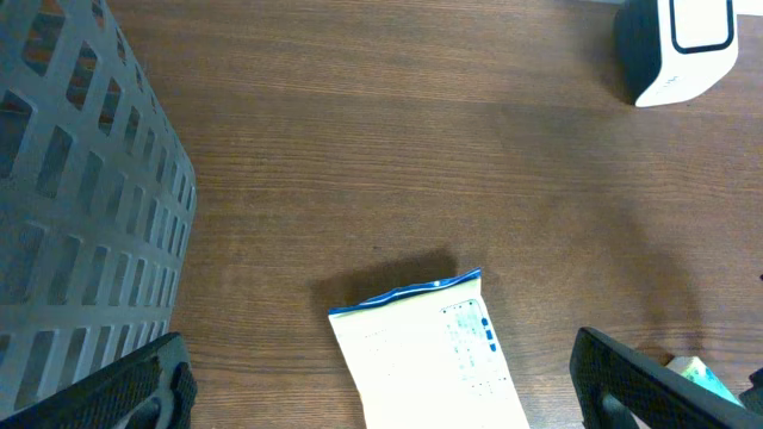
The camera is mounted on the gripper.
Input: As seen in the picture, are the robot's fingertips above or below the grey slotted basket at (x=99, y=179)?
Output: Below
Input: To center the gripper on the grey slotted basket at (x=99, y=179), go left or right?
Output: left
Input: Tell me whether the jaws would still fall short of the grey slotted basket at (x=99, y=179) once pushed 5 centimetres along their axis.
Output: Yes
